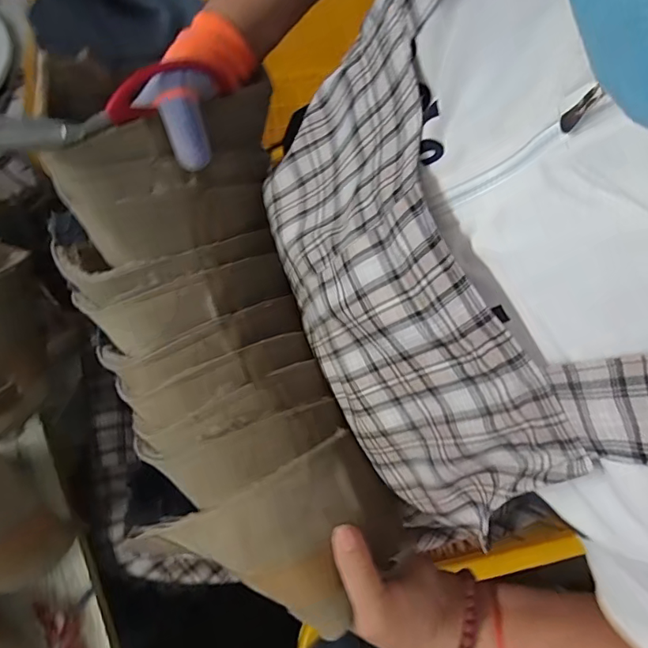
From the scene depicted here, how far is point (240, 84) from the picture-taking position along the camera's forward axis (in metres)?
0.38

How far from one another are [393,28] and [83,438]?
0.91 meters

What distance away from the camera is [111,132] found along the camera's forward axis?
1.063 feet

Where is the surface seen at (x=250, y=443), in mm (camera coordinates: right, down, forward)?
(-48, 79, 318)

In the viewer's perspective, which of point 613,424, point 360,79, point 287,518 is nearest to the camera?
point 613,424

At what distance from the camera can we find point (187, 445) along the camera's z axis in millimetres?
320

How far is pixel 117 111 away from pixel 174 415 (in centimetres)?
21.0

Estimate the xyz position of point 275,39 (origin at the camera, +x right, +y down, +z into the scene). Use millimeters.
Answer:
(-40, -237, 400)

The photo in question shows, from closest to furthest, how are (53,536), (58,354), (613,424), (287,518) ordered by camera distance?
1. (613,424)
2. (287,518)
3. (53,536)
4. (58,354)

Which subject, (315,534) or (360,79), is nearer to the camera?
(360,79)

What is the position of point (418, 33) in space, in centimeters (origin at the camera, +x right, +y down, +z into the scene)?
(4.5, -14.0, 23.4)

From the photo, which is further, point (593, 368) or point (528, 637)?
point (528, 637)

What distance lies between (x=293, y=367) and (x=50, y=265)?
0.81 m

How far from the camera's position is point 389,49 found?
251 millimetres

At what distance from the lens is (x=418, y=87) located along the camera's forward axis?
0.23 metres

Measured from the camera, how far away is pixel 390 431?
298 millimetres

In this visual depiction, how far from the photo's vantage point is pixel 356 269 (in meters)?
0.26

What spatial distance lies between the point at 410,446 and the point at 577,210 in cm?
16.7

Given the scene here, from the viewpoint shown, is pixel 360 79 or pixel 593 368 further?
pixel 360 79

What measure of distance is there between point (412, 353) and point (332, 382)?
0.11 metres

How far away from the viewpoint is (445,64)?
22.5cm

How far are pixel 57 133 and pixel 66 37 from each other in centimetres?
11.1

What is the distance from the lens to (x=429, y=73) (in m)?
0.23
